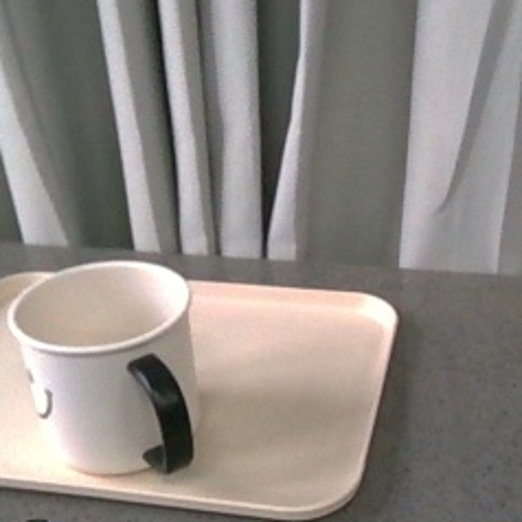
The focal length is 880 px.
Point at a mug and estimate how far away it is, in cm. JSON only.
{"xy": [106, 316], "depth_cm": 51.1}
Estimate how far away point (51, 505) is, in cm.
46.1
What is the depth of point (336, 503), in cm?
45.0
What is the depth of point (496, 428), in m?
0.513
